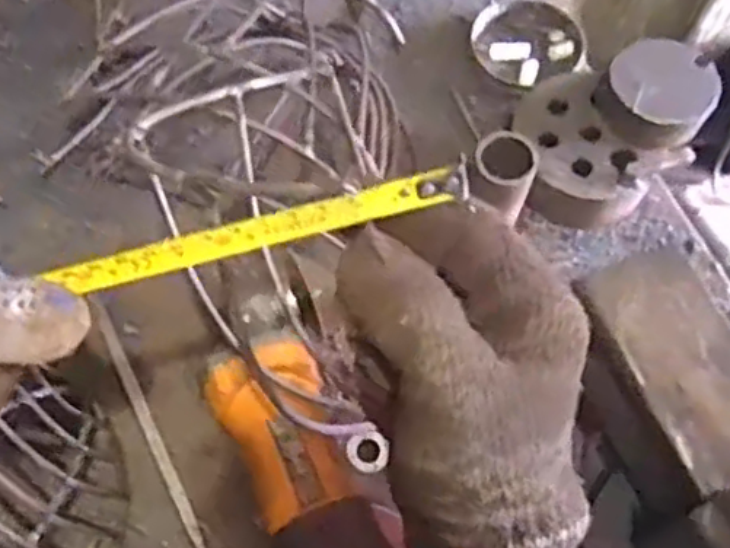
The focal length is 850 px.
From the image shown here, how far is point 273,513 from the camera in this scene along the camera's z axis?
0.48 m

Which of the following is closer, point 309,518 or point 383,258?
point 383,258

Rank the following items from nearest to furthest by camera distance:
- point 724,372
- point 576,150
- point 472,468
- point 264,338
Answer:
1. point 472,468
2. point 724,372
3. point 264,338
4. point 576,150

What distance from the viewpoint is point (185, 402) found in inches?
22.43

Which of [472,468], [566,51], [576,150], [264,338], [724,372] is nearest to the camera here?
[472,468]

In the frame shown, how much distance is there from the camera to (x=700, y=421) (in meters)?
0.44

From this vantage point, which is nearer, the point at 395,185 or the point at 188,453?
the point at 395,185

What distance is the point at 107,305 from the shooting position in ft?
1.88

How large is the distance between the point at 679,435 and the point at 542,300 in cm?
18.4

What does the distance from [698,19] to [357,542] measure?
1345mm

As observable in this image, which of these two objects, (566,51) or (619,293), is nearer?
(619,293)

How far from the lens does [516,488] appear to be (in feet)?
0.92

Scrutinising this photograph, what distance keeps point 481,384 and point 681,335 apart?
226 millimetres

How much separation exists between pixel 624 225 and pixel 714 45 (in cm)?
106.6

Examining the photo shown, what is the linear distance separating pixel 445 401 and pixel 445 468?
0.02 m

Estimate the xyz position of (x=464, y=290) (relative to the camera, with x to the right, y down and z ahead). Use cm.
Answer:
(3.5, 0.6, 30.2)

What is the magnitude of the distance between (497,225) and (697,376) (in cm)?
20.8

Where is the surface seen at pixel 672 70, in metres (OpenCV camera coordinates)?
(0.211, -0.140, 0.599)

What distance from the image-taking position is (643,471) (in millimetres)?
464

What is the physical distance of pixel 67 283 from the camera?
0.967ft

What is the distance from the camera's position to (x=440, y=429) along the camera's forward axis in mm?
276

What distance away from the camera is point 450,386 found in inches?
10.79

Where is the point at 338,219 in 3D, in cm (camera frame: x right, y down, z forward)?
(-0.9, -1.9, 29.0)
